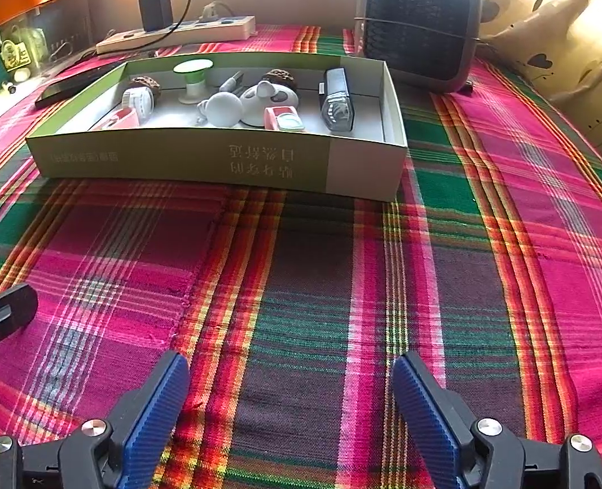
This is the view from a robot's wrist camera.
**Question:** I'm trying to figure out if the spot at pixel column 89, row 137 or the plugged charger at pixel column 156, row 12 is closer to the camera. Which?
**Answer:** the spot at pixel column 89, row 137

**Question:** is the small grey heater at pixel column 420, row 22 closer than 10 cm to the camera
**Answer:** no

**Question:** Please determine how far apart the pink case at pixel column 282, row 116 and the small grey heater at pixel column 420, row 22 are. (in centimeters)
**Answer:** ~18.3 cm

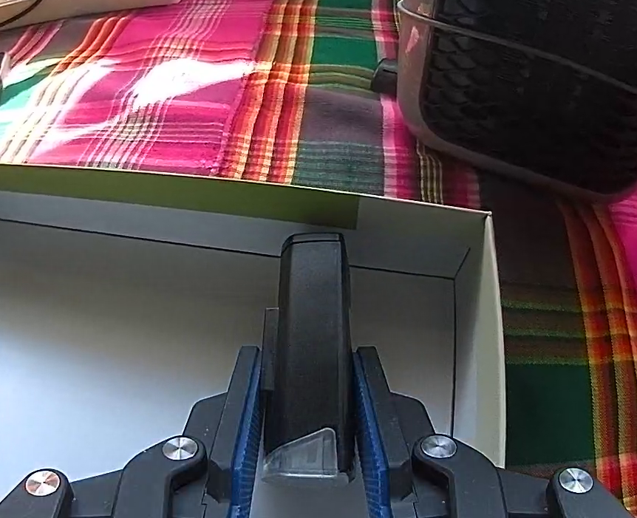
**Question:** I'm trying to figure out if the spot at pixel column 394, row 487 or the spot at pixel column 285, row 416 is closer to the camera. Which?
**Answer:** the spot at pixel column 394, row 487

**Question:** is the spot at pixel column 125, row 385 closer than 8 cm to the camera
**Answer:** no

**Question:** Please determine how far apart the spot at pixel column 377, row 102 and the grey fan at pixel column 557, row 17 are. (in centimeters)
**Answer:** ~10.4 cm

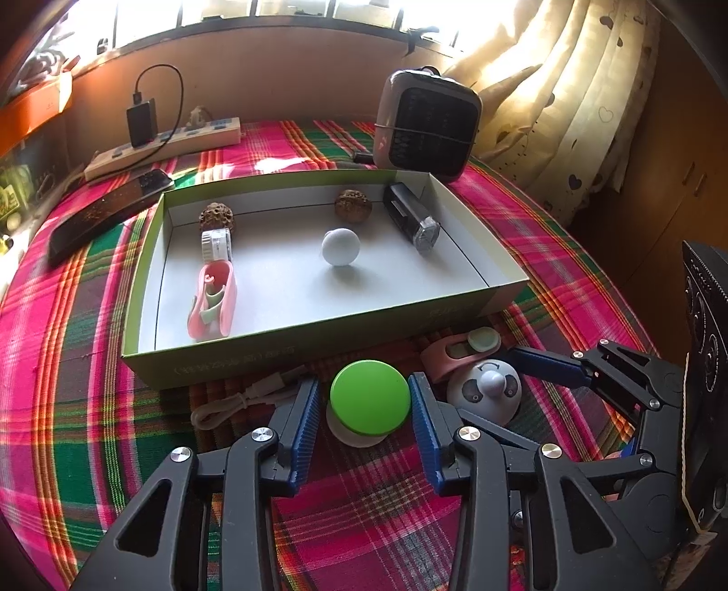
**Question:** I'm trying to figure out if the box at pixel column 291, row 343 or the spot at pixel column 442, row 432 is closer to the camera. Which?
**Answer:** the spot at pixel column 442, row 432

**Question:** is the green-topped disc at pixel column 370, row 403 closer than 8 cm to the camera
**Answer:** no

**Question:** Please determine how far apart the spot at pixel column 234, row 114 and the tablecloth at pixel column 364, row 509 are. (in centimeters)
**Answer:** ~58.1 cm

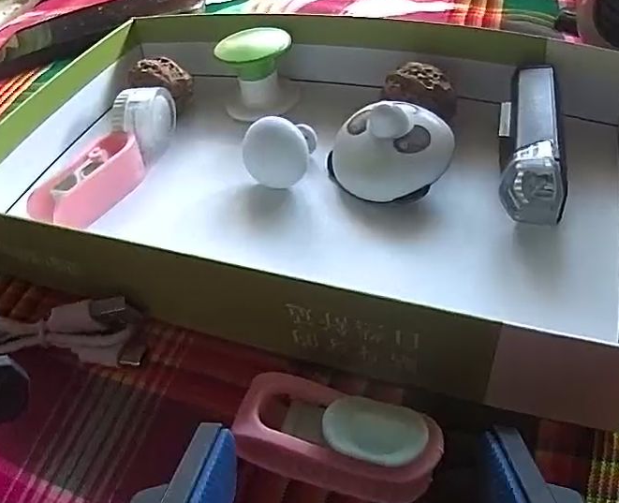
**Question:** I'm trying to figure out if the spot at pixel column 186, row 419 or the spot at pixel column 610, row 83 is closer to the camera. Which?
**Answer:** the spot at pixel column 186, row 419

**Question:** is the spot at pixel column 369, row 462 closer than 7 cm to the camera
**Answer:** no

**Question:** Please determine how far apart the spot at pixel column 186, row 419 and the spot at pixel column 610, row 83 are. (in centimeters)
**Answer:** ~19.8 cm

